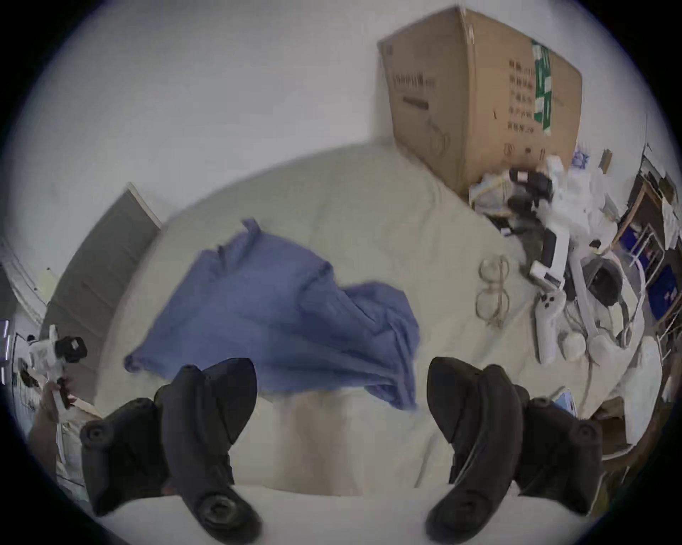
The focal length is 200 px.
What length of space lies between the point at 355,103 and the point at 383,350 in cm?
97.0

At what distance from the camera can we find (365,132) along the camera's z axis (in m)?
0.81

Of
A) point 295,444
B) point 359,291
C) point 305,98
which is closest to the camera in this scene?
point 295,444

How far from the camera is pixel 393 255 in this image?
0.38 metres

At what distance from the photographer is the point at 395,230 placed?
0.42m

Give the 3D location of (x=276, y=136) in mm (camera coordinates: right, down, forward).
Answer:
(-299, -638, 771)

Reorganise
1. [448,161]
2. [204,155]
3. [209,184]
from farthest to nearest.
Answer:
[209,184] → [204,155] → [448,161]

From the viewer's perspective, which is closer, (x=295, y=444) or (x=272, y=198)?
(x=295, y=444)

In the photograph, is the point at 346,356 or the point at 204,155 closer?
the point at 346,356

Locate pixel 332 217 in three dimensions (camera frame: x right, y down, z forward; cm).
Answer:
(-2.1, -14.0, 49.4)

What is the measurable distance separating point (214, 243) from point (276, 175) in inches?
16.77

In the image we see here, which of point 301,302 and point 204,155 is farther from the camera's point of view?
point 204,155

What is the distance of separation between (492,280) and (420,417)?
0.26 meters

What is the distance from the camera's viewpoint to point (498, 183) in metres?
0.35

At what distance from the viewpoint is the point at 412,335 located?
10.68 inches

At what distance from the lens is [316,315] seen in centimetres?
32.2

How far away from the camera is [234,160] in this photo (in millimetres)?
821

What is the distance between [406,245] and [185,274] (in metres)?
0.64

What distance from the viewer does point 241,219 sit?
0.62 metres

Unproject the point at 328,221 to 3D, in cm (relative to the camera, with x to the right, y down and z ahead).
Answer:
(-3.1, -12.5, 48.5)

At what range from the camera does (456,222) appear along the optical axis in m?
0.40

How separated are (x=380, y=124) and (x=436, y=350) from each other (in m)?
0.97

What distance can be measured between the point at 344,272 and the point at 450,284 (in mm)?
194
